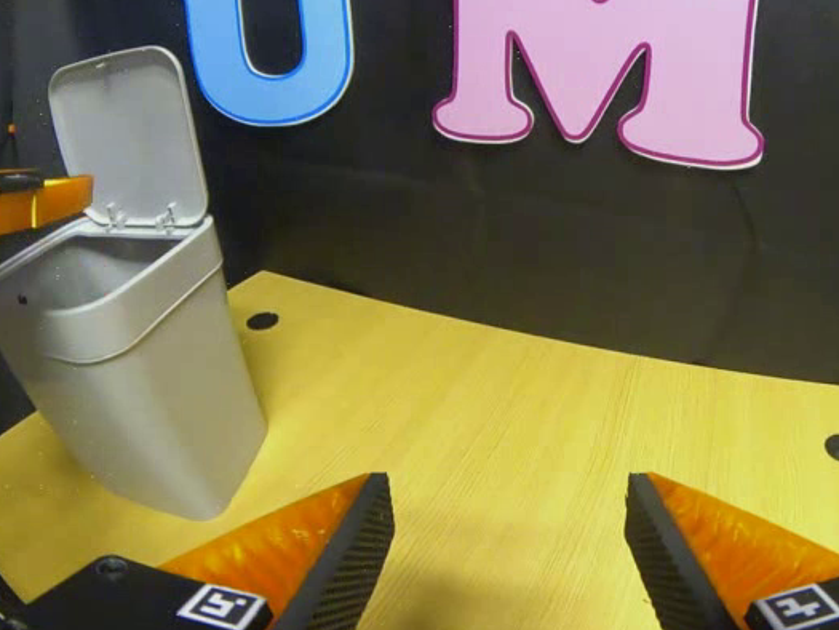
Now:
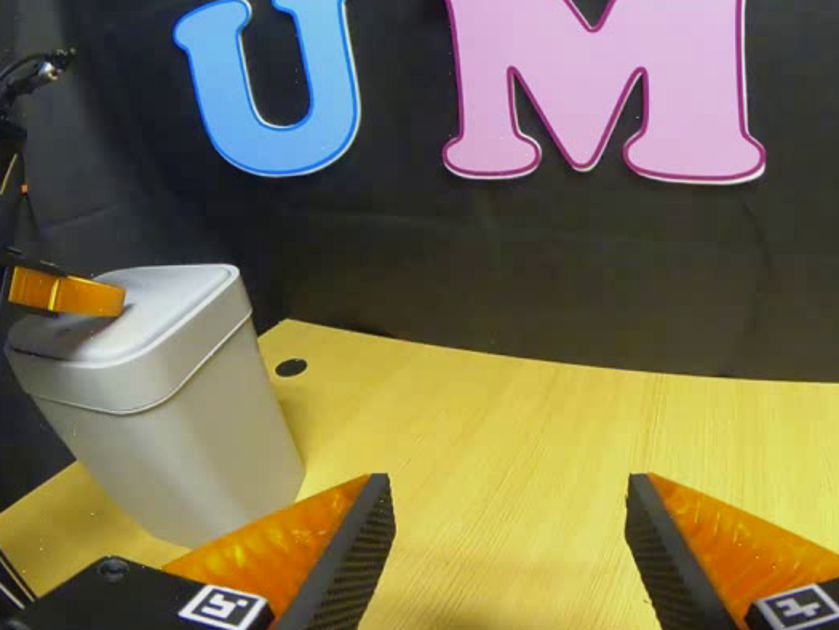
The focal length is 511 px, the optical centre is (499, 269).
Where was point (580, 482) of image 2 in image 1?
[547, 456]
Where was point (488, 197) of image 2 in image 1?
[475, 162]
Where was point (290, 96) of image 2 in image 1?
[283, 46]
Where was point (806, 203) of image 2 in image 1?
[799, 198]
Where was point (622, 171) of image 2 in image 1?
[615, 147]
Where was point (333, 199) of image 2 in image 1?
[317, 153]
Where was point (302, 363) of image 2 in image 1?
[274, 317]
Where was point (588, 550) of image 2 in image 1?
[552, 523]
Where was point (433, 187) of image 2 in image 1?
[421, 148]
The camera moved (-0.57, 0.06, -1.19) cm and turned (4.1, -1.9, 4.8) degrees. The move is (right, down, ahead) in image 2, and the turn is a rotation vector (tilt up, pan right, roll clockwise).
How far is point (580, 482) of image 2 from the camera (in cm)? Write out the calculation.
Same point in image 1: (547, 456)
Lens distortion: too large to triangulate
Depth ≈ 52.1 cm
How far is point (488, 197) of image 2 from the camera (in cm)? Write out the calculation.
Same point in image 1: (475, 162)
Lens distortion: too large to triangulate
Depth ≈ 59.8 cm
